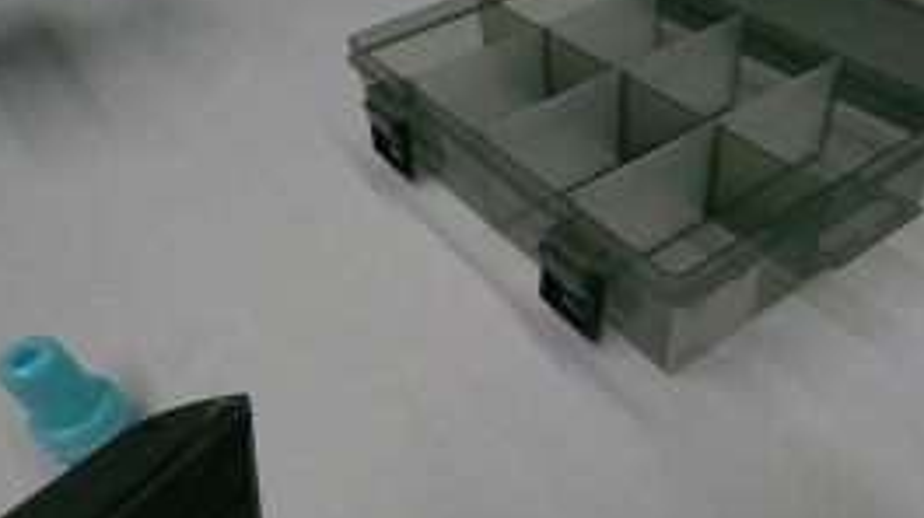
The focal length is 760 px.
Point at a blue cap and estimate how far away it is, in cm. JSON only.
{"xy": [75, 407], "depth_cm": 21.9}
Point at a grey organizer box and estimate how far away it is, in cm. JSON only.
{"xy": [684, 120], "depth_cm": 26.3}
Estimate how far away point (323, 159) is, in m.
0.329
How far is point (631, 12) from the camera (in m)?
0.329
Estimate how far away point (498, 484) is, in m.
0.214
